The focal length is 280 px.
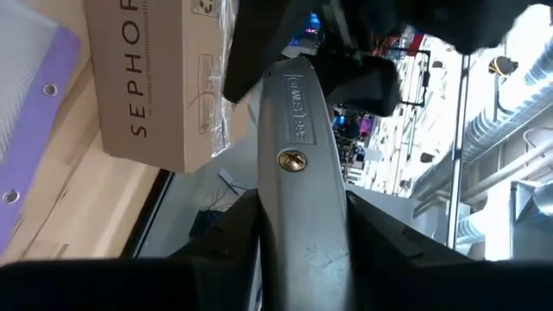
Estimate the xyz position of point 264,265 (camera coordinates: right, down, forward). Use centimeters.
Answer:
(-0.3, 3.2, 8.0)

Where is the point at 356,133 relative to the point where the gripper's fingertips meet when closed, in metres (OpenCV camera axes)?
(1.293, -0.365, 4.453)

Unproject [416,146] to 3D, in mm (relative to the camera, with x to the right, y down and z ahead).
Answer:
(2102, -125, 4178)

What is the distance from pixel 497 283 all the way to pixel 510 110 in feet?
13.436

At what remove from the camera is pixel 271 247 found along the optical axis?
8.0 cm

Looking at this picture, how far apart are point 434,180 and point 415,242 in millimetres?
4661

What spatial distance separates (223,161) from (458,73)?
3.401m

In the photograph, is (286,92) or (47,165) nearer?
(286,92)

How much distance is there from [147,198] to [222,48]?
272 millimetres

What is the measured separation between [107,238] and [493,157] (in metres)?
4.488

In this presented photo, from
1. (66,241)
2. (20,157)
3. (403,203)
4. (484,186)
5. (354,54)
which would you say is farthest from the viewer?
(403,203)

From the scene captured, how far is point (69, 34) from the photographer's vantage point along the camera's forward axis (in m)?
0.291

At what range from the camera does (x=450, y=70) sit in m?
3.862

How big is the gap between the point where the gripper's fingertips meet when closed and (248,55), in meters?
0.072

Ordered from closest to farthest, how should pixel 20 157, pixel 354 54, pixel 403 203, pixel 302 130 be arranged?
pixel 302 130 < pixel 354 54 < pixel 20 157 < pixel 403 203

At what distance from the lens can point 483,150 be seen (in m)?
3.716

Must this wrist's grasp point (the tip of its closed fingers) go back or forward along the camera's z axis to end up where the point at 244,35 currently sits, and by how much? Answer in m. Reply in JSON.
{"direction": "forward", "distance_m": 0.023}

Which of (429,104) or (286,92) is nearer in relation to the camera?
(286,92)

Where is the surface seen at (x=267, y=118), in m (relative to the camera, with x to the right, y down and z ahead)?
(-0.003, -0.014, 0.112)

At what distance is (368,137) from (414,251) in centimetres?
466.5

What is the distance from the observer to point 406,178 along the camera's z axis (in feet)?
14.054

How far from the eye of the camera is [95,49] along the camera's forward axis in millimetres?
314

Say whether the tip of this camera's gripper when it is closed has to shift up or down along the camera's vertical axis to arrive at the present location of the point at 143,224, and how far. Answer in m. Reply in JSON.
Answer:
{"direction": "down", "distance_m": 0.093}

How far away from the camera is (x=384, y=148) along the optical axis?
438.7cm

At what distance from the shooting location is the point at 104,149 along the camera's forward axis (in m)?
0.361

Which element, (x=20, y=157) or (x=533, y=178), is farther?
(x=533, y=178)

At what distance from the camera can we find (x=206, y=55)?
321 mm
